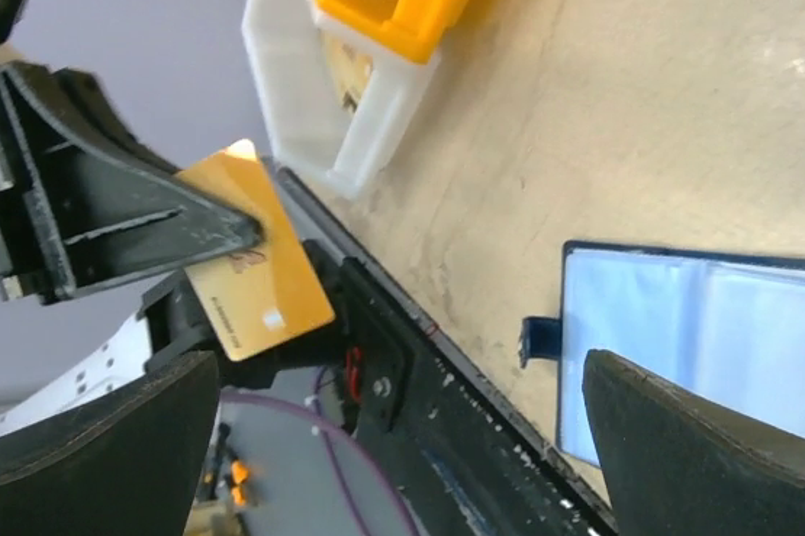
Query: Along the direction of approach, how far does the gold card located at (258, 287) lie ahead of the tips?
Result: Approximately 9.5 centimeters.
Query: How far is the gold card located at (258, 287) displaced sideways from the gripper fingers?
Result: Left by 6.1 centimeters.
